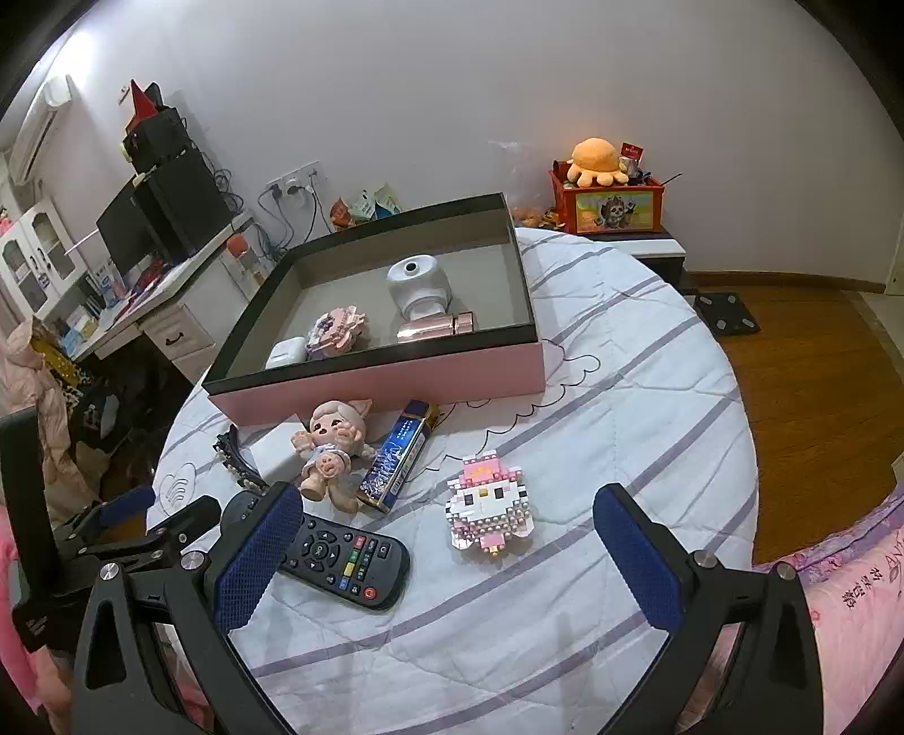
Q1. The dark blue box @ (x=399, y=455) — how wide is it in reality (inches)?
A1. I'd say 1 in.

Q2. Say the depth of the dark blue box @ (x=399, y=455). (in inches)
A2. Approximately 8 in.

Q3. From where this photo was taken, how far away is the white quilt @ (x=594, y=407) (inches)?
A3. Estimated at 8 in.

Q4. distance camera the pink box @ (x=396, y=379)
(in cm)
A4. Looks like 23 cm.

